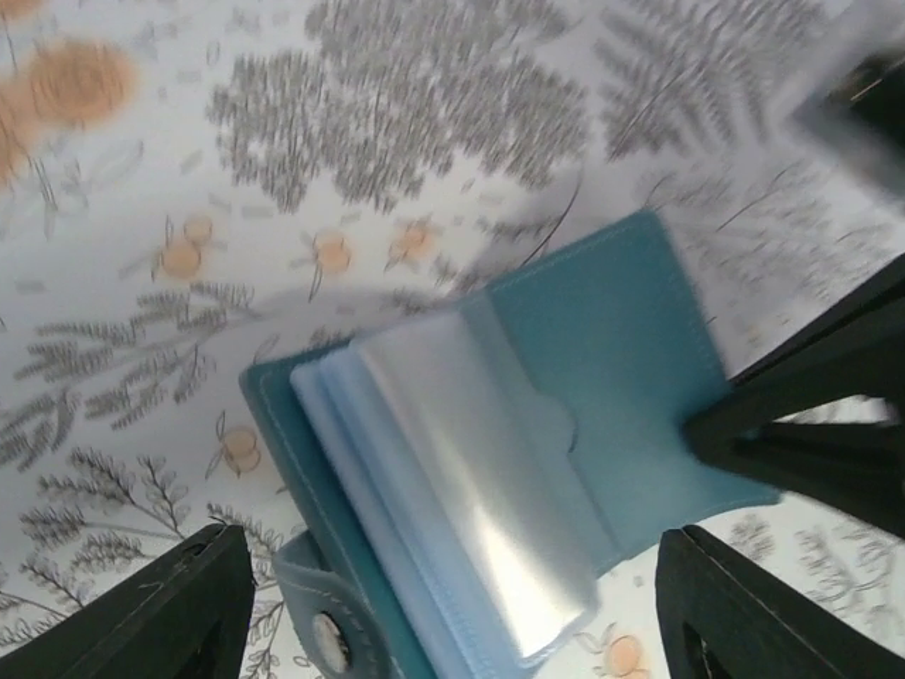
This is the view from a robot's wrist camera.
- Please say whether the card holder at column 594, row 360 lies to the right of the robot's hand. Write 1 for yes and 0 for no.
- 1
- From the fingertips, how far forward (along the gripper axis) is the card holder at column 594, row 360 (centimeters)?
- 10.5 centimeters
